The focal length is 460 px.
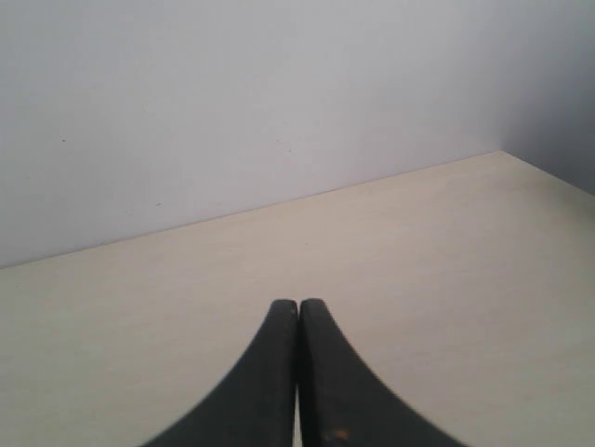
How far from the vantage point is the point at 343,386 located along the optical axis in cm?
7.7

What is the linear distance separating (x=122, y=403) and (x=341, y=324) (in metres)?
0.197

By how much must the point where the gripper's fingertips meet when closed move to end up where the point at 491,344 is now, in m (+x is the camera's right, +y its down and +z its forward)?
(0.156, 0.077, 0.248)

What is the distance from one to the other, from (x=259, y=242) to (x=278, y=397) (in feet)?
1.678

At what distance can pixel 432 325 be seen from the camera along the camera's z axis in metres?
0.398

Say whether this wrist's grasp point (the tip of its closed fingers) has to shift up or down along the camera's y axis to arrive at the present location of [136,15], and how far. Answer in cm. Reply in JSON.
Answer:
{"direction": "up", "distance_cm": 25.6}

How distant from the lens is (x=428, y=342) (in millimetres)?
382

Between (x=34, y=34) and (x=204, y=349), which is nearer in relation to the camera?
(x=204, y=349)

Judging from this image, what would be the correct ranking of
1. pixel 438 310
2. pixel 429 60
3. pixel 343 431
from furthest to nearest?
pixel 429 60 → pixel 438 310 → pixel 343 431

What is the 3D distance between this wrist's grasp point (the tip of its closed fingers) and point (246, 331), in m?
0.329

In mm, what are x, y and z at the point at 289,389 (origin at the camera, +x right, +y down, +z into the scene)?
(-1, 32, 81)

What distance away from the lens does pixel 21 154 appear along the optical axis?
0.581 meters

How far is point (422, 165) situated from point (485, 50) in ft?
0.590

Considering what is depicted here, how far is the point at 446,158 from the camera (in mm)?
711

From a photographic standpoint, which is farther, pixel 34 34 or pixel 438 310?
pixel 34 34

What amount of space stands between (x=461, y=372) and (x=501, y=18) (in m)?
0.496

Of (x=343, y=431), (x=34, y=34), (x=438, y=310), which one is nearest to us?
(x=343, y=431)

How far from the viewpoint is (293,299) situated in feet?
1.530

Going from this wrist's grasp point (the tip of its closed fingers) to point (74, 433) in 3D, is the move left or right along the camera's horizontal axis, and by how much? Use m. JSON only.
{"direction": "left", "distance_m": 0.175}

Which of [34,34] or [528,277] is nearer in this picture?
[528,277]

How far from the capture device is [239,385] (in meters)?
0.078

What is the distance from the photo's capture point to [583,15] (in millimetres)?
648

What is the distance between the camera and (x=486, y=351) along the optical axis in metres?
0.363

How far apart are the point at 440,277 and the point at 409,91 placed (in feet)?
0.994

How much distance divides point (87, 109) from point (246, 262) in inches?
10.81

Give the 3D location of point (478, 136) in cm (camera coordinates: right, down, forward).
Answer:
(27.7, -10.9, 70.3)

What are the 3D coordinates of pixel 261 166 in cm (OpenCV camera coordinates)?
(-5.0, -6.0, 65.4)
